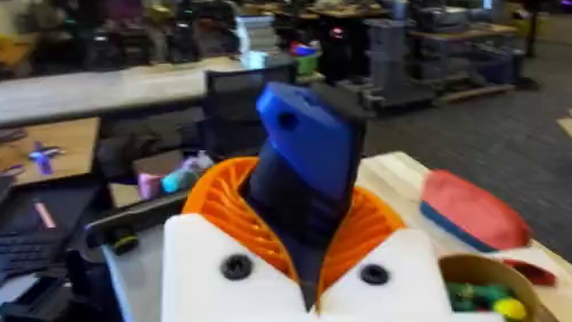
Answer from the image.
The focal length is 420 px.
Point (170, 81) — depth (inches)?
99 inches
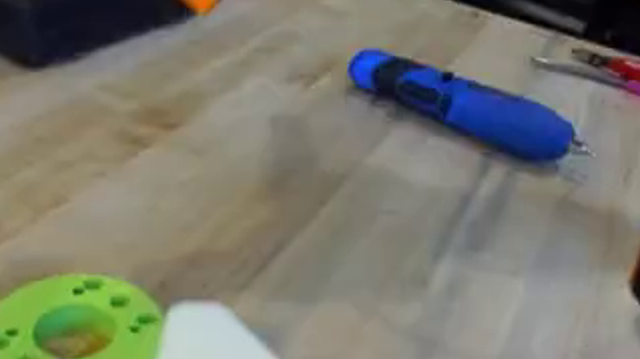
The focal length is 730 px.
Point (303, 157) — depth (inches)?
22 inches
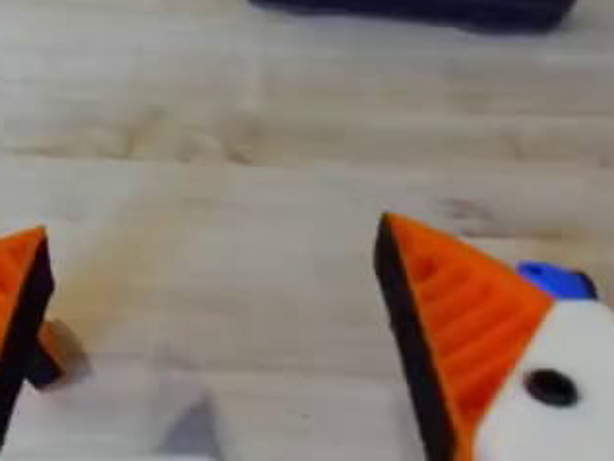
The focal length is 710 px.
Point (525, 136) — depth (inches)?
20 inches
